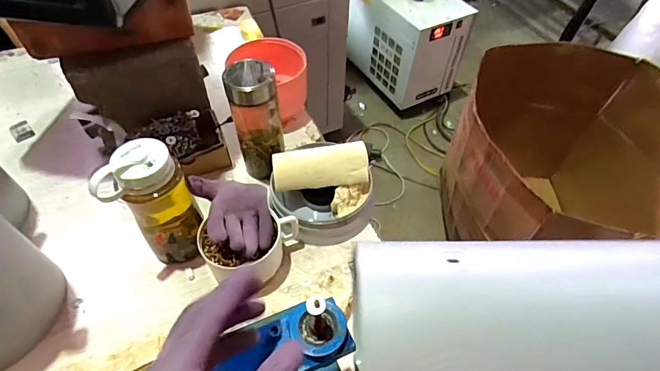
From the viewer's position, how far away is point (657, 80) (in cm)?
109.8

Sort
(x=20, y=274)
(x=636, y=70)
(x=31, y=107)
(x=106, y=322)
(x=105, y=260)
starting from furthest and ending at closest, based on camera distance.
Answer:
(x=636, y=70) → (x=31, y=107) → (x=105, y=260) → (x=106, y=322) → (x=20, y=274)

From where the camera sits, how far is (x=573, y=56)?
1143 mm

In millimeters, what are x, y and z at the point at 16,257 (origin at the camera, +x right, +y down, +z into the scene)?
(-367, 85, 466)

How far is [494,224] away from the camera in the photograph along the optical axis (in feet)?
3.140

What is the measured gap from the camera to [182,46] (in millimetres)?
622

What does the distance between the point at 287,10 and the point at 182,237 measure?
0.819m

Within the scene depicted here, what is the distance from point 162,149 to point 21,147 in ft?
1.423

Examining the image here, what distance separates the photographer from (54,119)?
78.6 centimetres

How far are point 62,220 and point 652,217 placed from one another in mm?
1487

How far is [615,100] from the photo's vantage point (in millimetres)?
1215

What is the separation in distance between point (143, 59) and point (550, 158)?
1.390 meters

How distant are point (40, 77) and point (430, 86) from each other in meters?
1.393

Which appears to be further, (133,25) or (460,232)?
(460,232)

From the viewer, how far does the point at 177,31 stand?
0.600m

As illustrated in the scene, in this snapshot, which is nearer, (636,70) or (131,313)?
(131,313)

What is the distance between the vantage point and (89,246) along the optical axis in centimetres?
61.1

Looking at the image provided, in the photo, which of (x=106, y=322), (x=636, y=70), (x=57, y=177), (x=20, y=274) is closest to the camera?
(x=20, y=274)

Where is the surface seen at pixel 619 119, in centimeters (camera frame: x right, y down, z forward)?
(89.1, -20.5, 122.3)

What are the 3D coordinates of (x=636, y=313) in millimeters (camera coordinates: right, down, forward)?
(243, 101, 315)

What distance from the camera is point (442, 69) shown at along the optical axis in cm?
168.5

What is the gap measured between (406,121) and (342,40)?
59.5 cm

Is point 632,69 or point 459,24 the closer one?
point 632,69
